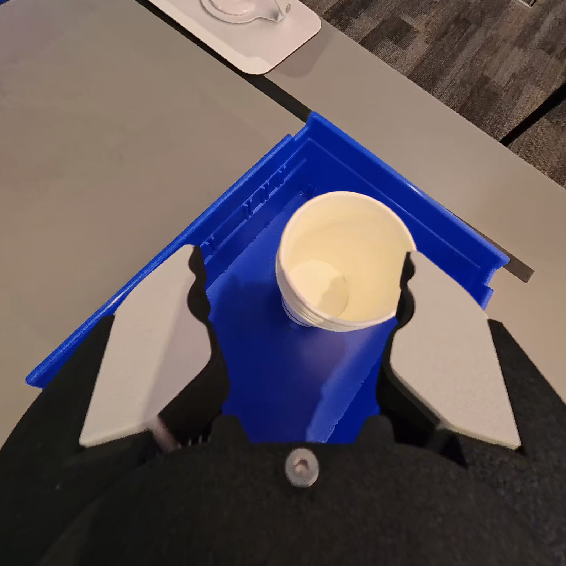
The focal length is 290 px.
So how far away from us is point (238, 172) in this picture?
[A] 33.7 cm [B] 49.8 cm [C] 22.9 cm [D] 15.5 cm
[A] 33.7 cm

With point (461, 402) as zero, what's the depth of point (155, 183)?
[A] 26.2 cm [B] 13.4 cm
[A] 26.2 cm

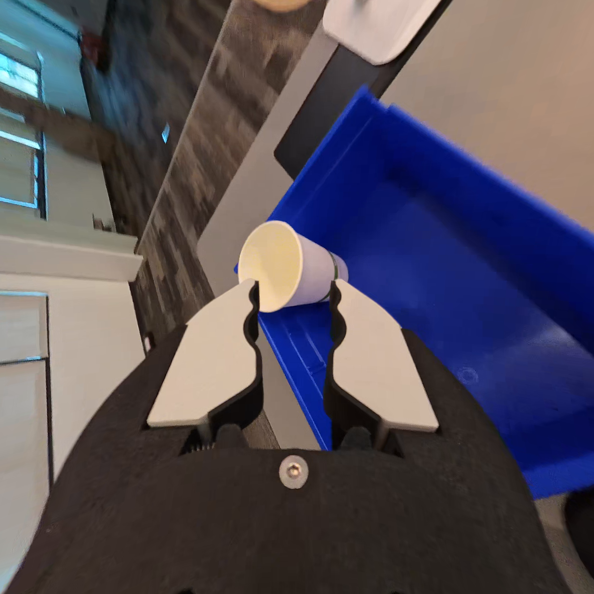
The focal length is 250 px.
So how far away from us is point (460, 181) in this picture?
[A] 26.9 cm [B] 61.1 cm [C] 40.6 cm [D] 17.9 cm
[D] 17.9 cm

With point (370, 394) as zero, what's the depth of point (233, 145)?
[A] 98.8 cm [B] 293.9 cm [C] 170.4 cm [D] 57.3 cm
[C] 170.4 cm

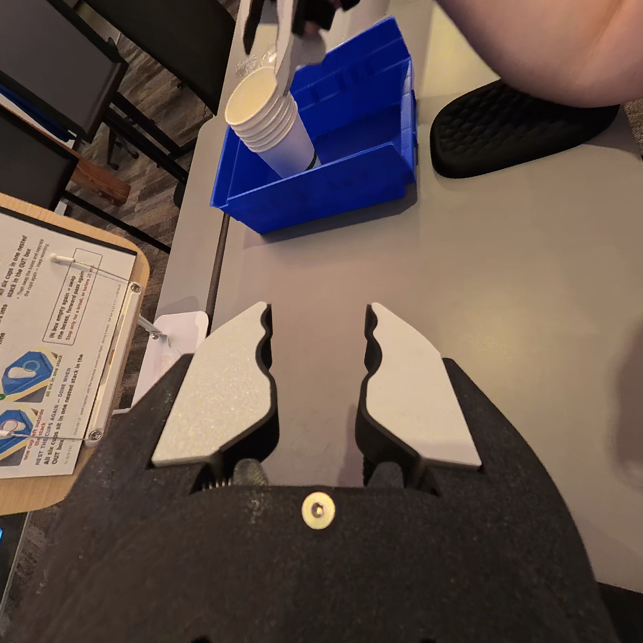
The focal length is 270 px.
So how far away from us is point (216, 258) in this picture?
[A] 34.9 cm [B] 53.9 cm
[B] 53.9 cm

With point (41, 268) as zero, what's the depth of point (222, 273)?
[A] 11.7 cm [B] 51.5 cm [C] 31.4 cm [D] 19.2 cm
[D] 19.2 cm

